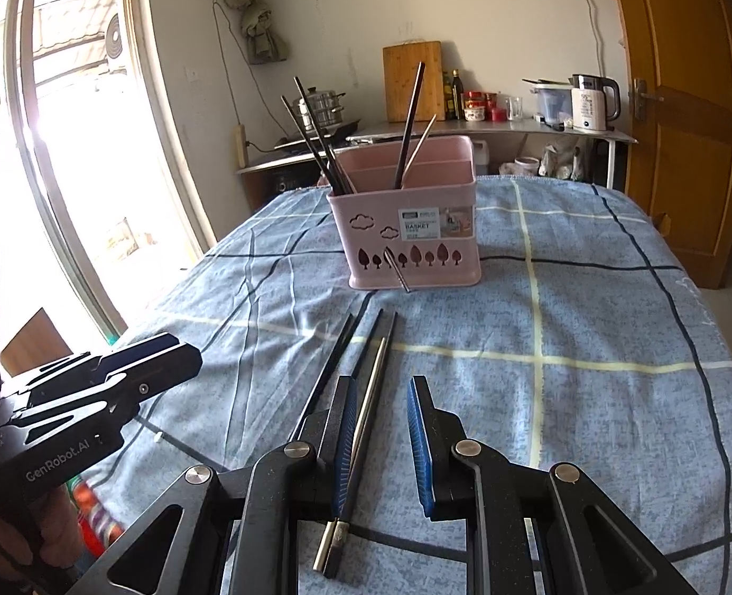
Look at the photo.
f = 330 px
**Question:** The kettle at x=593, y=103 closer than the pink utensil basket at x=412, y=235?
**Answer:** no

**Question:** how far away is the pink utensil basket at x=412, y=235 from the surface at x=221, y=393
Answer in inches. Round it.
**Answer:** 9

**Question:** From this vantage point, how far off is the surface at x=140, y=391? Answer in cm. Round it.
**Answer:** 12

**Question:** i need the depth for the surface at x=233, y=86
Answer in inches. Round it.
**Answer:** 53

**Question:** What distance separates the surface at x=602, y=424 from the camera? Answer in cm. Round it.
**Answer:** 17

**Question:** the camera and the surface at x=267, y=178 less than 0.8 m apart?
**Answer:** no

